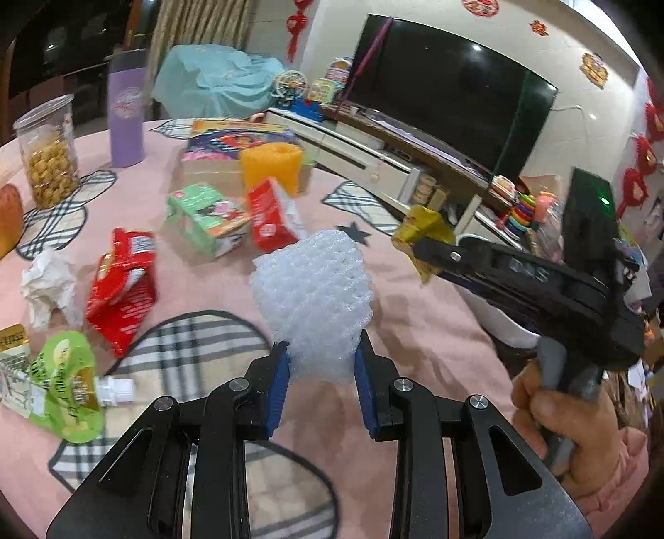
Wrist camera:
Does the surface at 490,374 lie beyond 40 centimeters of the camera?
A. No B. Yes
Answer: A
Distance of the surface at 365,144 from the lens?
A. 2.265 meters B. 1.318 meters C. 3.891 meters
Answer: B
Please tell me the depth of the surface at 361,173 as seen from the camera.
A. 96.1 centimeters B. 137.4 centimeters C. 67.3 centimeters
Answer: B
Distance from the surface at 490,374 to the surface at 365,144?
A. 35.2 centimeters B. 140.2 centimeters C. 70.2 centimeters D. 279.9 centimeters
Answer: B
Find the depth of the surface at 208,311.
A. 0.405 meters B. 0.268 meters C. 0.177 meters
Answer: C
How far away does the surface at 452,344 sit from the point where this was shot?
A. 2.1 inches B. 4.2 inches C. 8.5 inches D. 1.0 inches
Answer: C
